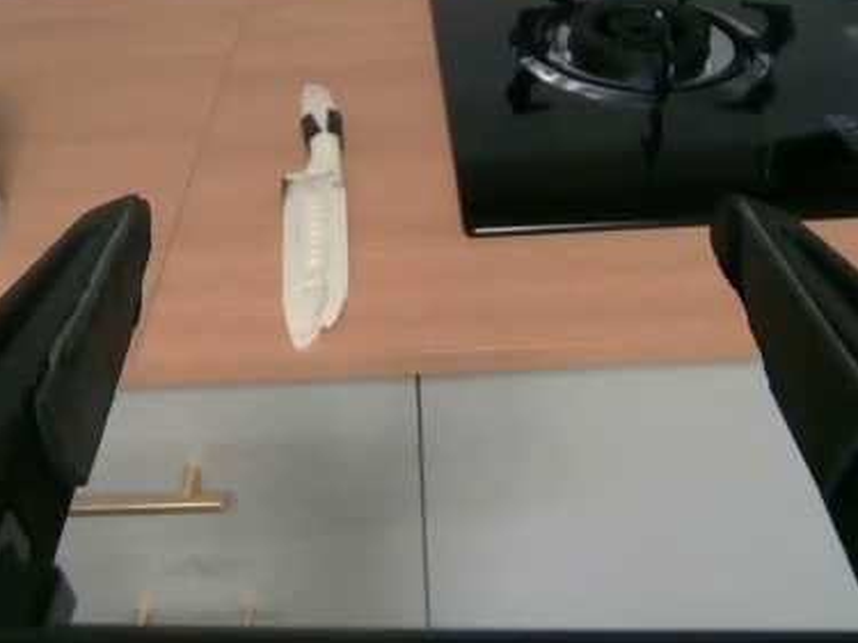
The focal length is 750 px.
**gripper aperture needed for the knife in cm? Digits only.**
3.9

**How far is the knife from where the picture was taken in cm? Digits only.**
43.9

